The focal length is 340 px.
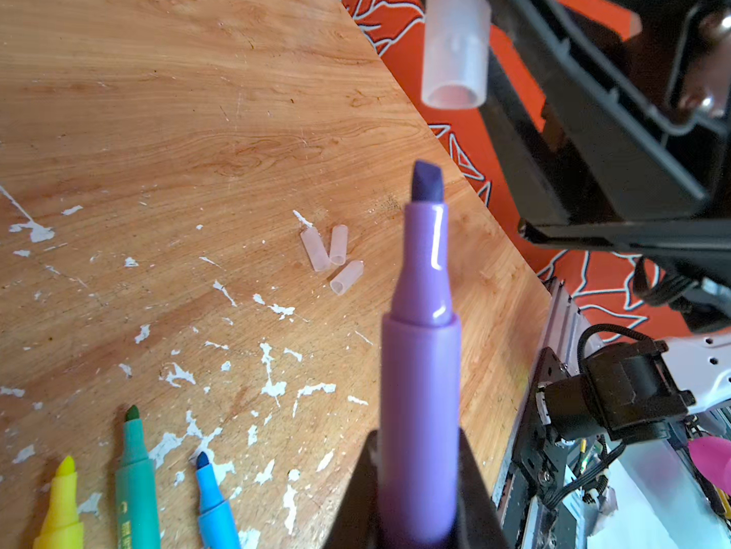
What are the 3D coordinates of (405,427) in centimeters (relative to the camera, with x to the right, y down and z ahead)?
(0.8, 2.6, 6.4)

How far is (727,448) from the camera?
1.776 ft

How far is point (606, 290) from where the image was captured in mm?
610

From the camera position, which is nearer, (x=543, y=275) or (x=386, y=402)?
(x=386, y=402)

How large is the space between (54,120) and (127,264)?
106mm

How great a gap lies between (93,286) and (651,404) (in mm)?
454

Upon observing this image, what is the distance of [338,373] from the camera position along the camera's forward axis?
28.2 centimetres

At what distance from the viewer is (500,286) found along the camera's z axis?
49.8cm

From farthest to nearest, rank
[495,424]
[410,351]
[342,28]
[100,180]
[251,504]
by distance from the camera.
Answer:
[342,28] → [495,424] → [100,180] → [251,504] → [410,351]

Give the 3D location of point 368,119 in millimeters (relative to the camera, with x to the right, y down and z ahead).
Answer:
(6, -212, 492)

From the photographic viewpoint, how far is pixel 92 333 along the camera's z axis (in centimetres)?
20.8

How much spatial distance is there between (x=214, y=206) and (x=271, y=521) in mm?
207

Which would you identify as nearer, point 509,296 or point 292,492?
point 292,492

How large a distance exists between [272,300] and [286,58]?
32.0 cm

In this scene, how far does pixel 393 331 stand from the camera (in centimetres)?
6.3

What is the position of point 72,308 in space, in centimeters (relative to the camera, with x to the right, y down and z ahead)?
(-15.7, 1.6, 20.8)

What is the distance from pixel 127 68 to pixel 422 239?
1.135 feet

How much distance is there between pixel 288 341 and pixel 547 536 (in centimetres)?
30.6

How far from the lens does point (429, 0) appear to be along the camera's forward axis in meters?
0.084

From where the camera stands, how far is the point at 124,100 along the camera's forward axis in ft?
0.924

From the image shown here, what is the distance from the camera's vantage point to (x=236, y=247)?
0.280m

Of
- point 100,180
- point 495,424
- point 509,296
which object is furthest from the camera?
point 509,296
